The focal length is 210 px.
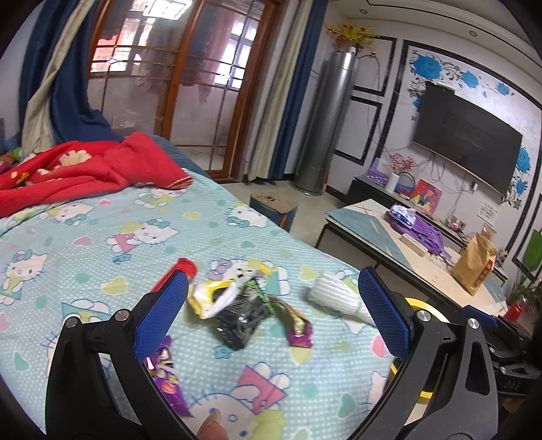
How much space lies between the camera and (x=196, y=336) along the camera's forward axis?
0.182 metres

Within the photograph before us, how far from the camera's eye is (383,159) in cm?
203.2

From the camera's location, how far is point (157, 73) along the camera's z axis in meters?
1.191

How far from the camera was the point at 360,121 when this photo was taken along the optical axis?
2.138 metres

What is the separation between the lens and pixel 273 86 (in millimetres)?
1771

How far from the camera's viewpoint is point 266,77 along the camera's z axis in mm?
1733

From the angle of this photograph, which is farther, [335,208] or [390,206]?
[335,208]

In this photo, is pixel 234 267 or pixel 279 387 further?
pixel 234 267

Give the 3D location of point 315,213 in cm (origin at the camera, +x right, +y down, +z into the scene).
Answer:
(43.1, -2.1, 199.3)

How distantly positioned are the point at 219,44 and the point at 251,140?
1.061m

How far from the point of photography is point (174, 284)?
94 millimetres

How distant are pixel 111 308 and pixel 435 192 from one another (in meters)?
2.436

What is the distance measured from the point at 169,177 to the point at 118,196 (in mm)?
130

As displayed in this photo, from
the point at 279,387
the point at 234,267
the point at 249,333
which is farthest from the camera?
the point at 234,267

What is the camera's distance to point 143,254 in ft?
0.853

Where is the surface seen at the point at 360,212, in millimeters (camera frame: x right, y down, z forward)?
(496, -20, 1084)

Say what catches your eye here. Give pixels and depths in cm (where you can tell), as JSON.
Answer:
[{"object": "white foam net", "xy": [335, 299]}, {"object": "yellow-and-white wrapper", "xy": [212, 298], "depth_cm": 21.3}, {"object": "red tube", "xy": [181, 266]}, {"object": "purple candy wrapper", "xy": [300, 333], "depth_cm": 20.2}, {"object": "black crumpled wrapper", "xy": [242, 320], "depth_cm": 18.8}, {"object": "yellow-rimmed bin", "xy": [432, 374]}]

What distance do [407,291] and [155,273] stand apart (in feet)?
2.881
